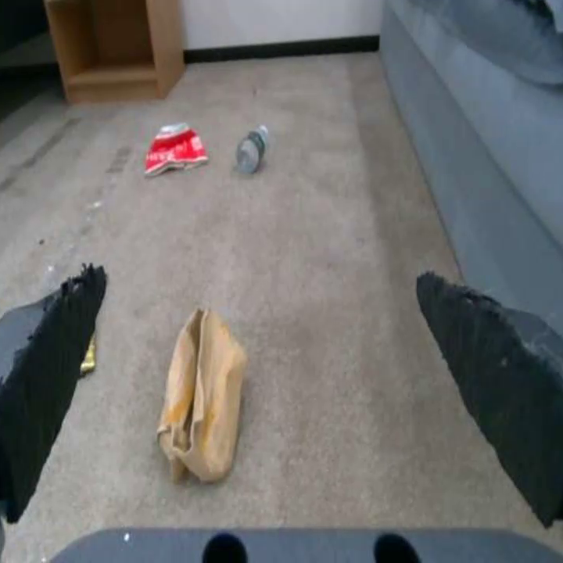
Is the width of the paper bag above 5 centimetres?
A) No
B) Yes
B
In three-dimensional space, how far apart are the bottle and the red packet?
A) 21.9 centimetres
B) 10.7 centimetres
A
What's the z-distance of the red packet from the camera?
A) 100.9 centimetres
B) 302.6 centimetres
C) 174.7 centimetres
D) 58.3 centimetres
A
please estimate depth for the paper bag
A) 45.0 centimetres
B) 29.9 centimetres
A
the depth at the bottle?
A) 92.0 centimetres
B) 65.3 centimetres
A
